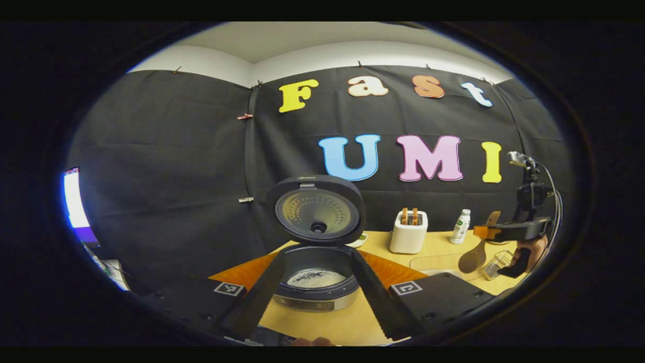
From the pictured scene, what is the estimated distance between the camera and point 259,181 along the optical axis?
1096 mm

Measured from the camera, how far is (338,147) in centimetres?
93.1

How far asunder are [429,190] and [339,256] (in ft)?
2.217

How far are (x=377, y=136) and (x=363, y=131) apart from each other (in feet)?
0.269

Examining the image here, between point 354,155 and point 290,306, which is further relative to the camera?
point 354,155

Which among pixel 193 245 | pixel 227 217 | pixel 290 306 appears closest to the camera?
pixel 290 306

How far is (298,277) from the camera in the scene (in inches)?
16.71

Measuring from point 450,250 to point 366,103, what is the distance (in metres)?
0.966

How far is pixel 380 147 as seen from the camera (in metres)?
0.864

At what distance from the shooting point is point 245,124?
1.080 metres

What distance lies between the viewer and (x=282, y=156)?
1002 millimetres

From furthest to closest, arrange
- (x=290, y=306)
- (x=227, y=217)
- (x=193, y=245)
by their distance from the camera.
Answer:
(x=227, y=217), (x=193, y=245), (x=290, y=306)

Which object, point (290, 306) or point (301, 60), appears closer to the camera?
point (290, 306)

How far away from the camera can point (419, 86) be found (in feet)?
2.423

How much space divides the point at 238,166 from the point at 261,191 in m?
0.255

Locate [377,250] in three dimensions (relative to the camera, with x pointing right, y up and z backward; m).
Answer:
(0.245, -0.342, -0.662)

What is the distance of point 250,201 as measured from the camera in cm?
111.7

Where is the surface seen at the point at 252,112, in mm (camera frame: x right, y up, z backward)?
(-506, 579, -1060)

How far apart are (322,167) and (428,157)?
0.608m

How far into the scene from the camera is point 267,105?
102.5 cm

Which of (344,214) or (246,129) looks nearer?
(344,214)

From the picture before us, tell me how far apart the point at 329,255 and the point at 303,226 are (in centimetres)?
12.8

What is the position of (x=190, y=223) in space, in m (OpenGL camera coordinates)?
(-0.760, -0.268, -0.721)
